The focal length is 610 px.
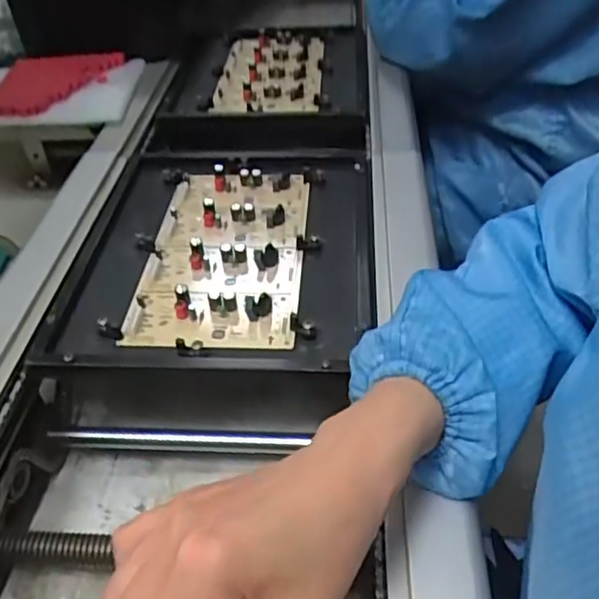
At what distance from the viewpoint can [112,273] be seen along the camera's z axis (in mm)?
474

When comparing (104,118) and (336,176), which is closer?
(336,176)

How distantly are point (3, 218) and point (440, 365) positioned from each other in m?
0.60

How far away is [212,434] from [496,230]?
24.7 centimetres

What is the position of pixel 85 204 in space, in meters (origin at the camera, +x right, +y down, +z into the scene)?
(-0.197, -0.088, 0.564)

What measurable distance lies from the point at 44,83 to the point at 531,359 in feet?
2.00

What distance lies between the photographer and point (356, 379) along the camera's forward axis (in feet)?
1.12

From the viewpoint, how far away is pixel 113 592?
246 millimetres

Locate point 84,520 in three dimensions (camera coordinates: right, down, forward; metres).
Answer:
(-0.156, 0.160, 0.445)

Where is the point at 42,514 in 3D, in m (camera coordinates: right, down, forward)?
(-0.189, 0.158, 0.451)

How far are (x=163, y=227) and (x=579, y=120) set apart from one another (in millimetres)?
585

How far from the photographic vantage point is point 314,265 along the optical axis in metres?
0.49

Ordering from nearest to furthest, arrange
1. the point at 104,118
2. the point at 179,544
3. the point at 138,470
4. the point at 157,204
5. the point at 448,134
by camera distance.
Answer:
the point at 179,544, the point at 138,470, the point at 157,204, the point at 104,118, the point at 448,134

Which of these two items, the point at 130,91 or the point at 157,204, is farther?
the point at 130,91

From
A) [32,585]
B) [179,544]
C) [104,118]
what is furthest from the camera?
[104,118]

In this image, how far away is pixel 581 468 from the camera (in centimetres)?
23.5

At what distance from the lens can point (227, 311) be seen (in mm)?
444

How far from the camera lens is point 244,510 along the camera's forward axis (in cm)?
23.5

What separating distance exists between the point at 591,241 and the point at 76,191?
0.44 meters

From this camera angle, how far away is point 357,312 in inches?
17.68

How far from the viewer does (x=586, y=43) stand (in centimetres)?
76.9

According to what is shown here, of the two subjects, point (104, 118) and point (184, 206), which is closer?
point (184, 206)

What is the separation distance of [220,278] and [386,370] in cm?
20.0
